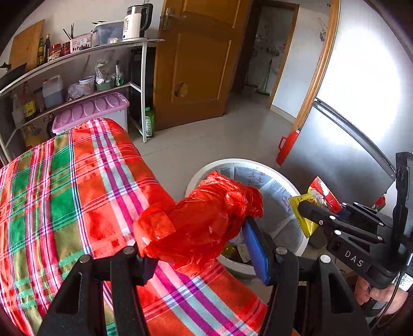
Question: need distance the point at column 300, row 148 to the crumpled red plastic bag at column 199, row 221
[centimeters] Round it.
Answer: 67 centimeters

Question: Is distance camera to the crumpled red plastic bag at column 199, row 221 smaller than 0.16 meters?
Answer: yes

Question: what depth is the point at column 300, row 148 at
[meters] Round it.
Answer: 0.59 meters

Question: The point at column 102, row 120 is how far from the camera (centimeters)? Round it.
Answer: 29 centimeters

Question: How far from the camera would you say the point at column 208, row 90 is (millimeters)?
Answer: 1229 millimeters

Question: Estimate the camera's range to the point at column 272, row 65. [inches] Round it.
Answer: 103 inches

